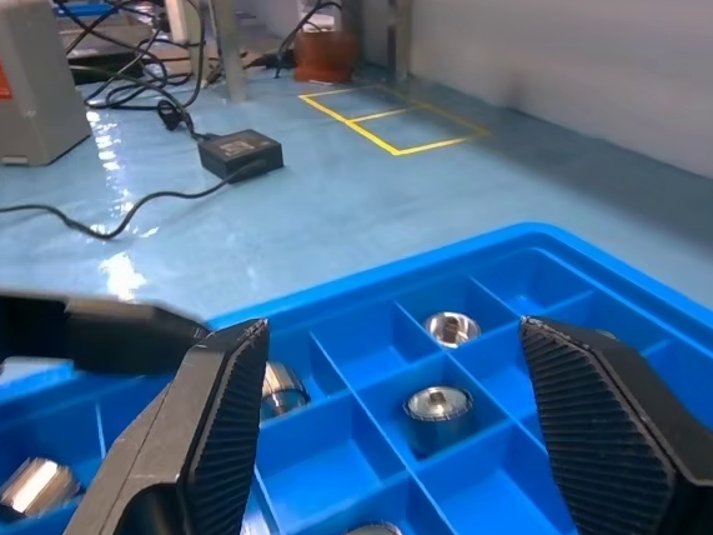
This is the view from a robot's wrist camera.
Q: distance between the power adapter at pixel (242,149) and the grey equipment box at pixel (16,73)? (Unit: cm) 26.4 cm
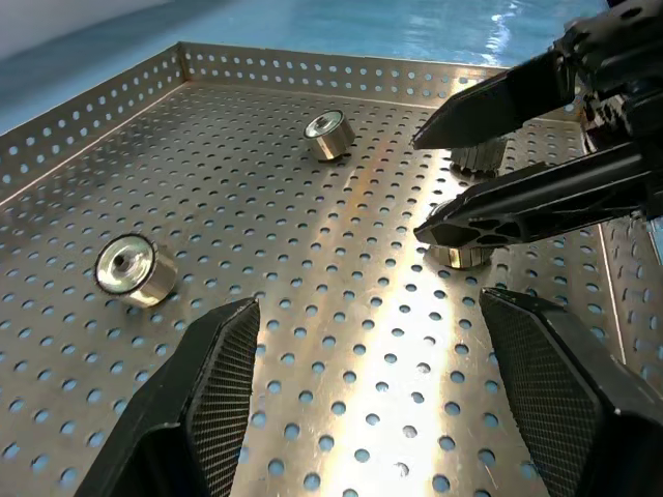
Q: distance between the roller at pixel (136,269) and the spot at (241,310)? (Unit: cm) 15.3 cm
